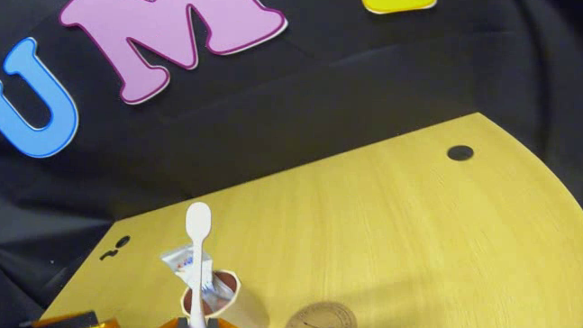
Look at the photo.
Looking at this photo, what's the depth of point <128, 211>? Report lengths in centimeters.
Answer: 74.1 centimeters.
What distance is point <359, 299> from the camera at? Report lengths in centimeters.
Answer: 30.8 centimeters.
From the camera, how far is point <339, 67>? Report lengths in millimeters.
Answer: 540 millimeters.
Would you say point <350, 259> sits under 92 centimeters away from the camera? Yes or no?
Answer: Yes.
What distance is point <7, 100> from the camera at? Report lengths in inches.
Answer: 17.8 inches.
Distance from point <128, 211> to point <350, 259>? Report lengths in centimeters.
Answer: 66.8 centimeters.
